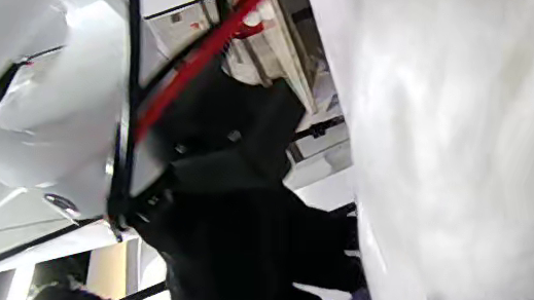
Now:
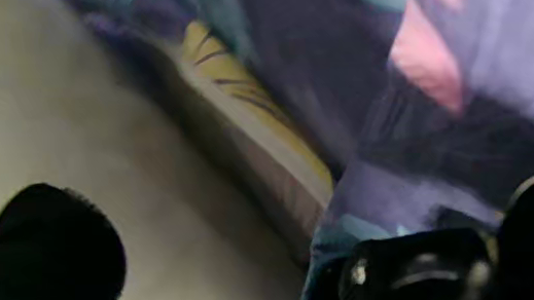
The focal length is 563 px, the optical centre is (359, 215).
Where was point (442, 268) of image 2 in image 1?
moved
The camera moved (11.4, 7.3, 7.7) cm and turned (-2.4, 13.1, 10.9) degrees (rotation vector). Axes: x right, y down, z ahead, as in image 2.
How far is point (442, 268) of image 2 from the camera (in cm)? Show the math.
Same point in image 1: it moved, so can't triangulate
Estimated depth ≈ 7.5 cm
